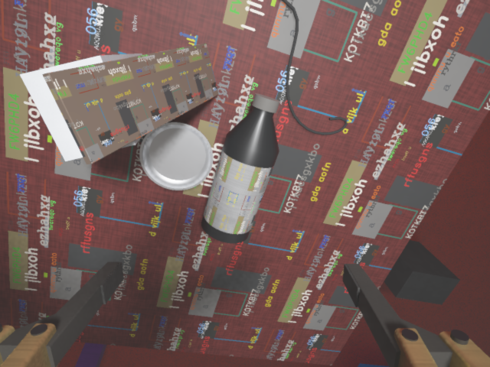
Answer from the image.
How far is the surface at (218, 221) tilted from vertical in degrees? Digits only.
59
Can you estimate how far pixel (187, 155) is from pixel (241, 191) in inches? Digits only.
3.8
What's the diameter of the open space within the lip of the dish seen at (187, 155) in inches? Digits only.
3.4
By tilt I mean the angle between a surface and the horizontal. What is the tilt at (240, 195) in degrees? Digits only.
4
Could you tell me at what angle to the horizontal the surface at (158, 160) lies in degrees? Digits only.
0
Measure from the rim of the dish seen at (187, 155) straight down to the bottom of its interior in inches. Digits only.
0.4
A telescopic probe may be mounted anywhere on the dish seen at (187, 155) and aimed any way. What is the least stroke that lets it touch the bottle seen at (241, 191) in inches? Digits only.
0.4
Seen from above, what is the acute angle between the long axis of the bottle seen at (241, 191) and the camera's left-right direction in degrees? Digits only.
73
